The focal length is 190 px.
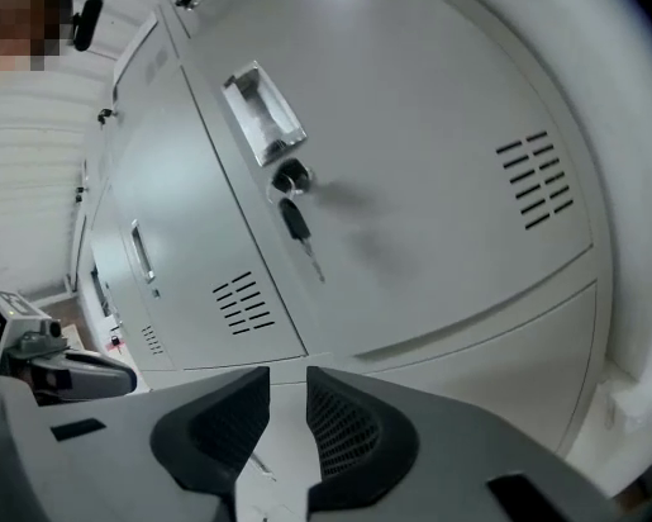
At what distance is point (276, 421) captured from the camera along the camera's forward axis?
208 millimetres

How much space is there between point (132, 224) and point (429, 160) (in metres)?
0.420

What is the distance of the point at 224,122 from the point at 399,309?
243 mm

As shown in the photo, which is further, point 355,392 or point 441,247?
point 441,247

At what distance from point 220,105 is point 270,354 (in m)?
0.281

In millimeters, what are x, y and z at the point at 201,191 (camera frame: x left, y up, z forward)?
(136, 80, 182)

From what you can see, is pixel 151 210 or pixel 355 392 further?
pixel 151 210

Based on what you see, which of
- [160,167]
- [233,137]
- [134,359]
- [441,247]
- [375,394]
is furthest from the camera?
[134,359]

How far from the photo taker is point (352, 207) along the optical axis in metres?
0.137

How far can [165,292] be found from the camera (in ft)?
0.747

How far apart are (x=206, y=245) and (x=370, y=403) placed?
0.695 feet

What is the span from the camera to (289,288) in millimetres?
173

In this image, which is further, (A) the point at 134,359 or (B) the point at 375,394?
(A) the point at 134,359

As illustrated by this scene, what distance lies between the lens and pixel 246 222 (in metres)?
0.175

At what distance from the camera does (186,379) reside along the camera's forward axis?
25.2 cm

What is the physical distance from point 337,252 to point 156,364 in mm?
456

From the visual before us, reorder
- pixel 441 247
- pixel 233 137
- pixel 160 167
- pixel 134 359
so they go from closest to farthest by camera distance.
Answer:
pixel 441 247 → pixel 233 137 → pixel 160 167 → pixel 134 359

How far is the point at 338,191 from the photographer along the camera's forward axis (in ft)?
0.452

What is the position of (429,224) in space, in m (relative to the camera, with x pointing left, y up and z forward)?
(-0.072, 0.025, 0.129)

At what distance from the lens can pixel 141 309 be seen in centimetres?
26.2

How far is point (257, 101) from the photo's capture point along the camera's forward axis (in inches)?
5.42

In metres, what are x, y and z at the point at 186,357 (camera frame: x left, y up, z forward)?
(0.222, -0.158, 0.238)

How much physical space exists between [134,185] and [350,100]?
34.6 centimetres
